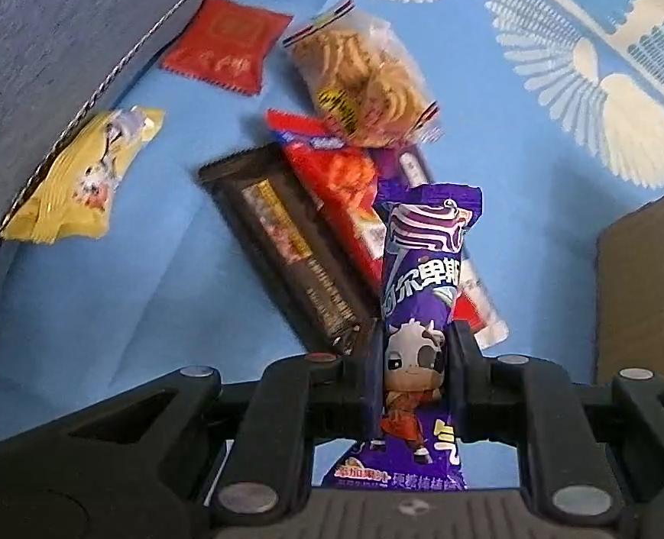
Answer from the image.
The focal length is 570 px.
**What's the straight distance from the purple snack bar at (x=423, y=275) over to point (x=634, y=342)? [m]**
around 0.220 metres

**What's the straight distance from point (x=617, y=427) over to the dark bar at (x=289, y=244)? [m]**
around 0.182 metres

**What's the straight distance from point (x=24, y=150) over to the yellow packet at (x=83, y=175)? [m]**
around 0.025 metres

**What's the straight distance from point (x=280, y=45) over to the red packet at (x=228, y=42)? [m]**
around 0.037 metres

